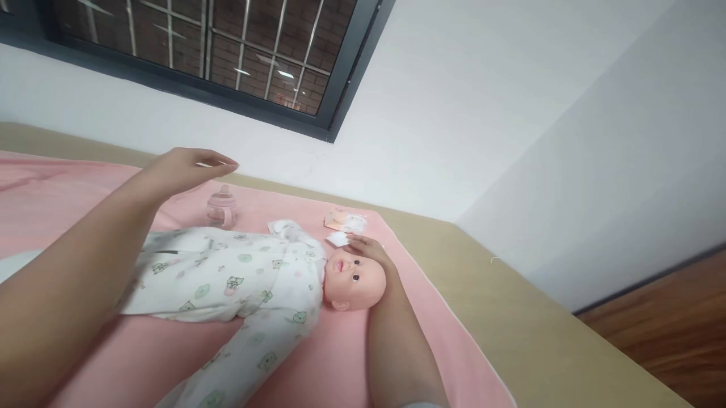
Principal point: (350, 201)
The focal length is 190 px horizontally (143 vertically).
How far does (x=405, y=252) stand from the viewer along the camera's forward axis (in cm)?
55.8

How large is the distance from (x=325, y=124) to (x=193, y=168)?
589 mm

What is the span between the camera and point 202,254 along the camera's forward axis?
10.46 inches

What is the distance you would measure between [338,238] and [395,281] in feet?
0.625

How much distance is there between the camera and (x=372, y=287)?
28.8cm

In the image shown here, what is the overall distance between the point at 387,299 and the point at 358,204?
0.606m

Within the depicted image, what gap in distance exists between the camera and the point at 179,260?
0.830 ft

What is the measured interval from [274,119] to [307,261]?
0.686 m

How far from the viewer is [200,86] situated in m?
0.617

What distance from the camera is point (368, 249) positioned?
1.386ft

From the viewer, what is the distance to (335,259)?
30.1 cm

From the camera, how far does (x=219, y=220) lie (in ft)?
1.309

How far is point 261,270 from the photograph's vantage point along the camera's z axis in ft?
0.846

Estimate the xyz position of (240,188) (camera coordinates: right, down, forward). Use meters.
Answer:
(-0.383, -0.062, 0.649)

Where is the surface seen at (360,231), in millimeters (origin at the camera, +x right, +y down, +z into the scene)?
(30, 116, 559)

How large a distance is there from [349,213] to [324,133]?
43.3cm

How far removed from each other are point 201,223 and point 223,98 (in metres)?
0.587

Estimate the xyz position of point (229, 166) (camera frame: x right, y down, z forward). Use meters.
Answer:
(-0.180, -0.072, 0.278)
